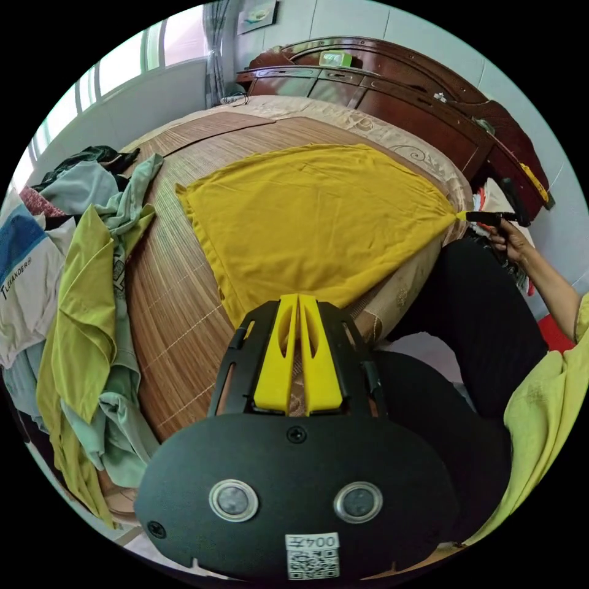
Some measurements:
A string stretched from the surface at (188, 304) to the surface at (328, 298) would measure 19.3 cm.
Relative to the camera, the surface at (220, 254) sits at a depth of 22.8 cm.
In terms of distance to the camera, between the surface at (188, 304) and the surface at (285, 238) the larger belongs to the surface at (285, 238).
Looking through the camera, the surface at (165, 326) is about 19.9 cm away.
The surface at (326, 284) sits 22.6 cm from the camera.
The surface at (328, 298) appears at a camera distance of 21.7 cm.
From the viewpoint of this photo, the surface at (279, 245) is 24.4 cm away.
